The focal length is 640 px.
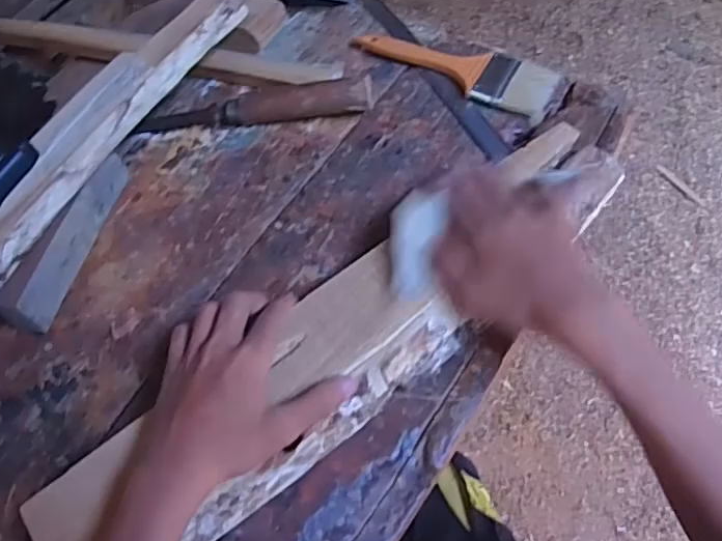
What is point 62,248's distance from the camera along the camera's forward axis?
44.2cm

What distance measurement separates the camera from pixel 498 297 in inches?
14.64

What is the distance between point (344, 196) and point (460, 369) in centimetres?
16.6

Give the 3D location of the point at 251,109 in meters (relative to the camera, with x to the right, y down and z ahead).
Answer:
(-0.093, -0.135, 0.521)

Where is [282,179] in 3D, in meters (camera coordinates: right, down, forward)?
(-0.062, -0.072, 0.502)

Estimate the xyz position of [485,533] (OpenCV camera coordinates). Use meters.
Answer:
(0.108, 0.233, 0.523)

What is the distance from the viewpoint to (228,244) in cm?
47.0

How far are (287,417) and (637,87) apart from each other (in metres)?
1.54

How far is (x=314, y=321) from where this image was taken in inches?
15.66

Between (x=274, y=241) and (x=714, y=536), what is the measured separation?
1.160ft

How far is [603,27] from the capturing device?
67.13 inches

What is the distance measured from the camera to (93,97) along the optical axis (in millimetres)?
458

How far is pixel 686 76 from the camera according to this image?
1.58 m

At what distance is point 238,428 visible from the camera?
1.101ft

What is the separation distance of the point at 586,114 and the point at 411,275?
9.59 inches

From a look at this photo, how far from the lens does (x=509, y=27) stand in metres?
1.73
